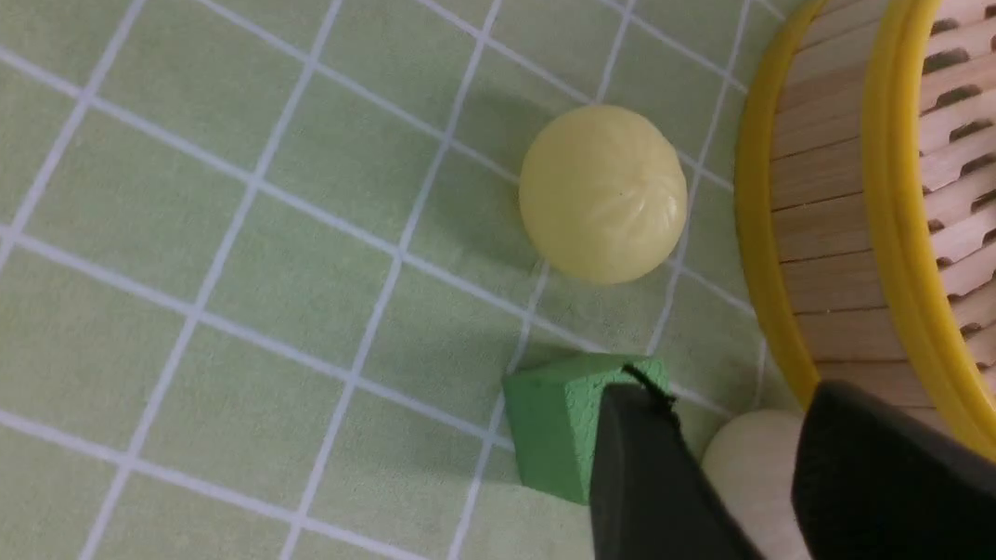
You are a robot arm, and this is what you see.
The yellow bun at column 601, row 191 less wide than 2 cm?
no

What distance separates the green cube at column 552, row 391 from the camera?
23.3 cm

